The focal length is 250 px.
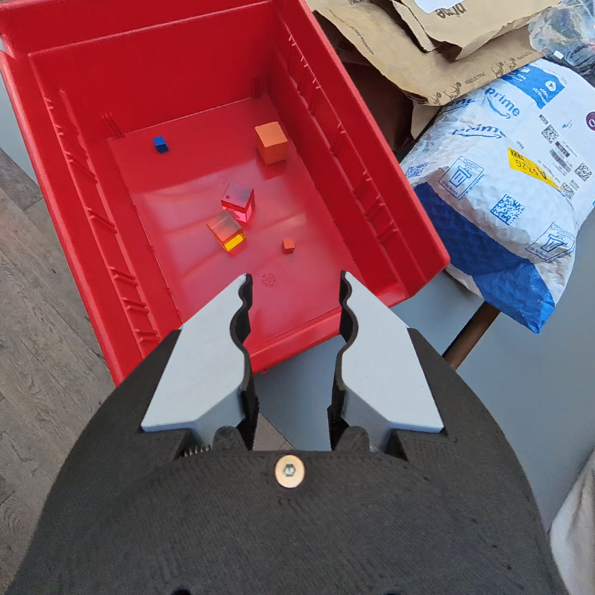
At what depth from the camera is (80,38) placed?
0.191m

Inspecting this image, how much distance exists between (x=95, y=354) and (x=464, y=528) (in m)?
1.311

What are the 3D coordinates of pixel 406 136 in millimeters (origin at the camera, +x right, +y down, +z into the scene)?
(123, -183, 284)

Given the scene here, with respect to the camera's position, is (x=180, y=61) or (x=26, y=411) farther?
(x=26, y=411)

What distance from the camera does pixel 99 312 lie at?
14.0 centimetres

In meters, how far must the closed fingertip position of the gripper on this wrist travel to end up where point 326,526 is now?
0.122

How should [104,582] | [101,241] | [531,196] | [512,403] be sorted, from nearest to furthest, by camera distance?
[104,582], [101,241], [531,196], [512,403]

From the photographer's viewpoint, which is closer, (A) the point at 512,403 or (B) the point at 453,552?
(B) the point at 453,552

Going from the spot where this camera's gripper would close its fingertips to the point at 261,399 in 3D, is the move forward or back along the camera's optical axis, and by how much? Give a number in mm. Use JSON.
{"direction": "forward", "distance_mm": 82}

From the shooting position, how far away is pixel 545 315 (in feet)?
0.656

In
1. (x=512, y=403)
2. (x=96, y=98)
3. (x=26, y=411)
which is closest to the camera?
(x=96, y=98)

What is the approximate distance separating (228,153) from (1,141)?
0.732 ft

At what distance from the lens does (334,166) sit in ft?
0.761

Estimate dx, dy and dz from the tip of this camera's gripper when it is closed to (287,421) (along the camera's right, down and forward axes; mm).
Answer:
(-9, 131, 81)

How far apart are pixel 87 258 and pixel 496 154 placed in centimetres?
31.6

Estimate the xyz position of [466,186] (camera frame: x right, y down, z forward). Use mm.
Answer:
(138, -91, 204)

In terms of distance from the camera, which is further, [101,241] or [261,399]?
[261,399]

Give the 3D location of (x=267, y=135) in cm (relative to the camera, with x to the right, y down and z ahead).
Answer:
(-3.0, -16.4, 25.3)

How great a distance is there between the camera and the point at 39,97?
17.8cm

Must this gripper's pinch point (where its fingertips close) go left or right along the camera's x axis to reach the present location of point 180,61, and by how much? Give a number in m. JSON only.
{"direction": "left", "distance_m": 0.107}

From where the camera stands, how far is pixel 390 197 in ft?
0.617

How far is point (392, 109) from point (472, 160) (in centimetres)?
12.0

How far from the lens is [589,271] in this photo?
0.295 metres

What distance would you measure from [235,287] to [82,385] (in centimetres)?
125.8

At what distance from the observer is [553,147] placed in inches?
11.31

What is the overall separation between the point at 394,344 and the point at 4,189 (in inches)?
68.70

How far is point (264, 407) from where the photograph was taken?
234 mm
